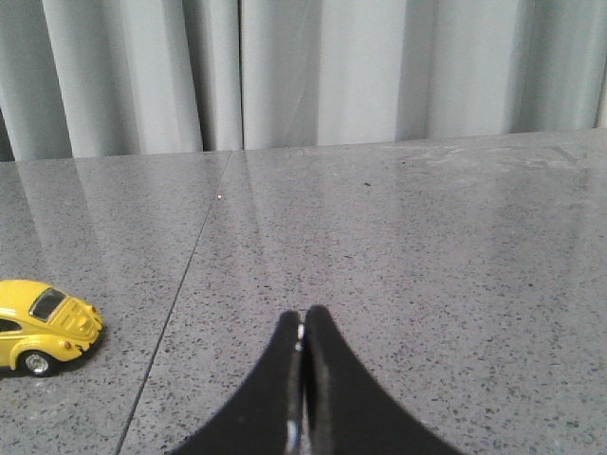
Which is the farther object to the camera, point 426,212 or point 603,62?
point 603,62

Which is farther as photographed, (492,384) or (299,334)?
(492,384)

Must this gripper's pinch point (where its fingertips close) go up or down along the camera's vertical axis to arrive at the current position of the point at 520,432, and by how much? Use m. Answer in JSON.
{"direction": "down", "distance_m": 0.061}

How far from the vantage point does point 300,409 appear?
2.91 inches

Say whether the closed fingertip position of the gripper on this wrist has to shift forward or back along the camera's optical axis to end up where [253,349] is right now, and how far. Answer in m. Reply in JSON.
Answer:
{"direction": "forward", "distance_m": 0.144}

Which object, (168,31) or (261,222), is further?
(168,31)

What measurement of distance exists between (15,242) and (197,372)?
0.262 meters

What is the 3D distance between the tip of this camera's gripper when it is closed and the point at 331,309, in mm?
179

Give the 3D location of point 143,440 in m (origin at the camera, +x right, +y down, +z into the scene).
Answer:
(-0.069, 0.098, 0.207)

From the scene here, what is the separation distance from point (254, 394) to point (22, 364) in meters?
0.224

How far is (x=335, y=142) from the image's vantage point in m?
0.707

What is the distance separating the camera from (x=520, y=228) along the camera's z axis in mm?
391

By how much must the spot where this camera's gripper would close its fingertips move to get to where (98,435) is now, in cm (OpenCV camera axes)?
(-9.3, 6.6, 9.4)

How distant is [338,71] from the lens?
0.662m

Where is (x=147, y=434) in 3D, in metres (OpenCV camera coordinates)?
(-0.068, 0.097, 0.210)

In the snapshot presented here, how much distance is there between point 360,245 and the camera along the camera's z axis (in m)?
0.375

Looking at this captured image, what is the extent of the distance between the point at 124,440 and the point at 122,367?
0.170 ft

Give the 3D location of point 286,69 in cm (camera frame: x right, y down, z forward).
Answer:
(-1.9, -20.4, 65.1)

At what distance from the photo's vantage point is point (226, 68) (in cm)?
63.9

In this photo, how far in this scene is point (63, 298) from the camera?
0.265 meters

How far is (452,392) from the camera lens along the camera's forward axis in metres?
0.224

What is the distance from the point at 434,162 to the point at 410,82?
0.486 ft

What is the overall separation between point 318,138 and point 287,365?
639 mm

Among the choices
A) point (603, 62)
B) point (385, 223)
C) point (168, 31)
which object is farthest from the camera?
point (603, 62)

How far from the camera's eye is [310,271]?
0.339 m

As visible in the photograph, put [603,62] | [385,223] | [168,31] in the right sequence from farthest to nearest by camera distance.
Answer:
[603,62] → [168,31] → [385,223]

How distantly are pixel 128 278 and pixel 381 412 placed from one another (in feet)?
1.002
